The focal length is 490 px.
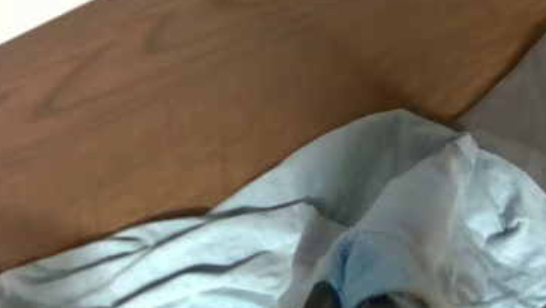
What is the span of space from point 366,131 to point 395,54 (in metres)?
0.090

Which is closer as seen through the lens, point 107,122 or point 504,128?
point 504,128

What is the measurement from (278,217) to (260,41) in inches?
7.58

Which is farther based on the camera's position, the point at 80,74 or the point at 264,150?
the point at 80,74

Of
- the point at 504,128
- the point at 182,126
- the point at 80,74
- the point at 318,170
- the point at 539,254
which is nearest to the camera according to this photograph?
the point at 539,254

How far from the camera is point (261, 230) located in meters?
0.477

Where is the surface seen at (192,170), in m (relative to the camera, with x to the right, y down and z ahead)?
(-0.078, 0.016, 0.510)

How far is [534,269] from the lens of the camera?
375 mm

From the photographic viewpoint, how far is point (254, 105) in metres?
0.515

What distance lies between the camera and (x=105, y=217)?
51.8cm

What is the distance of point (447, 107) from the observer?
0.468 m

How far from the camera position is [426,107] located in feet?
1.550

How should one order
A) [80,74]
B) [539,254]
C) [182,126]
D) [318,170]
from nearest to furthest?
[539,254]
[318,170]
[182,126]
[80,74]

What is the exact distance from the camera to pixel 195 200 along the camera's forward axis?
501 mm

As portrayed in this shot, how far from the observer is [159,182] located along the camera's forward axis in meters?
0.515

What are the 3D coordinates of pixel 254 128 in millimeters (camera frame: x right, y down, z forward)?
(-17, -26, 508)

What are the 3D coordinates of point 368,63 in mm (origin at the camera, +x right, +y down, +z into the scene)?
(100, -94, 500)

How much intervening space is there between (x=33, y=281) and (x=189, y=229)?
161 mm

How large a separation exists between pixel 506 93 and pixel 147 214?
37.2 centimetres

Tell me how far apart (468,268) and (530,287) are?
0.051m

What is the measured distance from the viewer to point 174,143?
1.716 feet

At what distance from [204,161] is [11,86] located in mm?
247

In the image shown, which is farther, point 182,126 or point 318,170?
point 182,126
